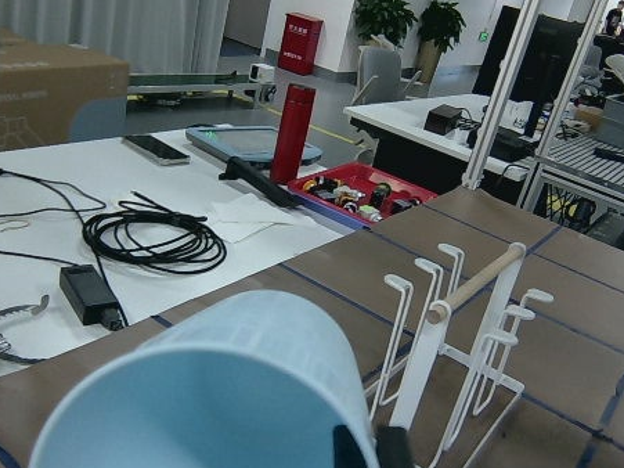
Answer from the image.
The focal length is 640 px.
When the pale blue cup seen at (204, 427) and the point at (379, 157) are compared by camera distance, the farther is the point at (379, 157).
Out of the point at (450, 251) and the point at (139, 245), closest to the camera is the point at (450, 251).
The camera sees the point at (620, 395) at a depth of 0.817 metres.
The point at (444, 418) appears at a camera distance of 0.699 metres.
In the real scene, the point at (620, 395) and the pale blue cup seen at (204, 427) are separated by 0.770 metres, point to point.
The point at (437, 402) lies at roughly 0.722 metres from the camera.
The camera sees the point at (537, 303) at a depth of 1.012 metres.
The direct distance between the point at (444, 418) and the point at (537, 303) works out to 0.390 metres.
